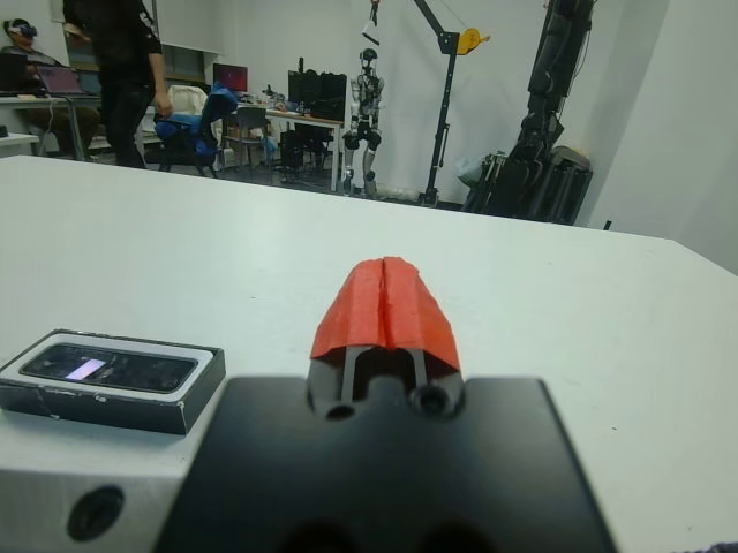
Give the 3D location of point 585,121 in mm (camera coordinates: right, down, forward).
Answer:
(1626, -1410, 2716)

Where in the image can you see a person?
[117, 69]

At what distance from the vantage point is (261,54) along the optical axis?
330.8 cm

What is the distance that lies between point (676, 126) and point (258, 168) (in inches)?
132.12

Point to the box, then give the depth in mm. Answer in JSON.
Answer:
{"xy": [196, 386], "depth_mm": 182}

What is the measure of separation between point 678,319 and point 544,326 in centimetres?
18.6

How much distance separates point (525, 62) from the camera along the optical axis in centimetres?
264.8

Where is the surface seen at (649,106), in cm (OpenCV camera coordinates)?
(169.1, -120.9, 212.4)

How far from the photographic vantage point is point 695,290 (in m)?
0.476

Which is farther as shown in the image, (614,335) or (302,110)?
(302,110)

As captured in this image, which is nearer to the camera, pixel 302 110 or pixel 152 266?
pixel 152 266

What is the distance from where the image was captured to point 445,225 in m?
0.594

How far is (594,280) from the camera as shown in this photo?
461 mm

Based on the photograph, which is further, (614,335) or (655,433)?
(614,335)

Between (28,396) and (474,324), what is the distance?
30.8 centimetres

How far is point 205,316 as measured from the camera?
10.90 inches

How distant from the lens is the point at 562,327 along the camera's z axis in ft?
1.110

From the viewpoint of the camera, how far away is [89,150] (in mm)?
2496

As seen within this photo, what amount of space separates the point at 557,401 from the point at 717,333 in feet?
0.918
